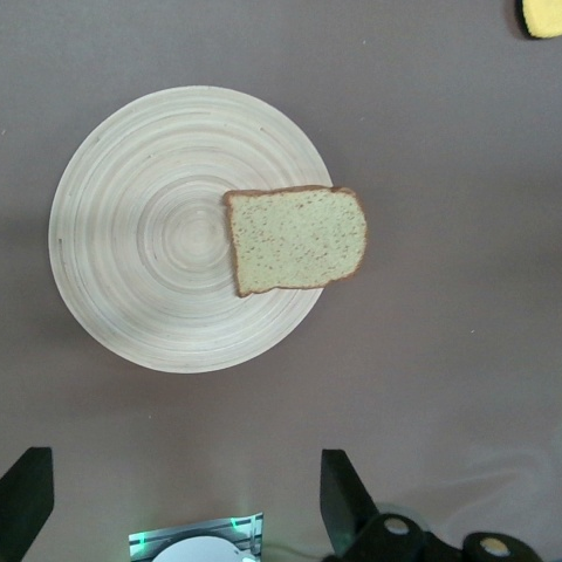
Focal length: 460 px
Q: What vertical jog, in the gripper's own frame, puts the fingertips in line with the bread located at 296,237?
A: 8.6 cm up.
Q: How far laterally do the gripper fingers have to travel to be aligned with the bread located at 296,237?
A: 9.2 cm right.
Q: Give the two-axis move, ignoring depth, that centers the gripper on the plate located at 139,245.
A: 7.3 cm left / 7.7 cm up.
